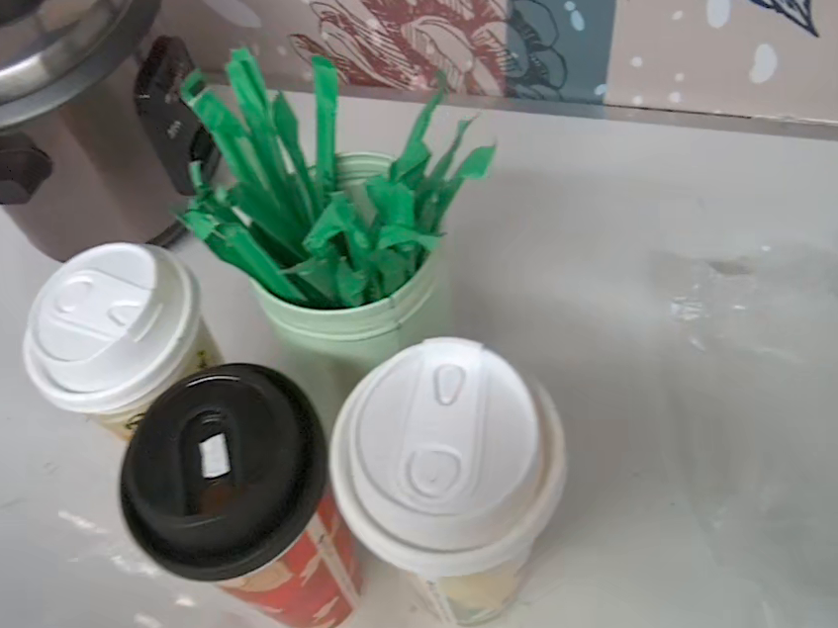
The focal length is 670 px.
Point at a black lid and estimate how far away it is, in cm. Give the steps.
Position in the image: (234, 425)
Opposite edges: (144, 551), (302, 393)
Size in pixels = sqrt((302 - 144)^2 + (551 - 393)^2) = 223 px
Physical size: about 8.6 cm
Distance from the camera = focal length * physical size / size in pixels = 670 * 8.6 / 223 = 25.8 cm
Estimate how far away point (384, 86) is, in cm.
66.5
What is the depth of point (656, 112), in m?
0.569
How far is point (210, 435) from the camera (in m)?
0.272
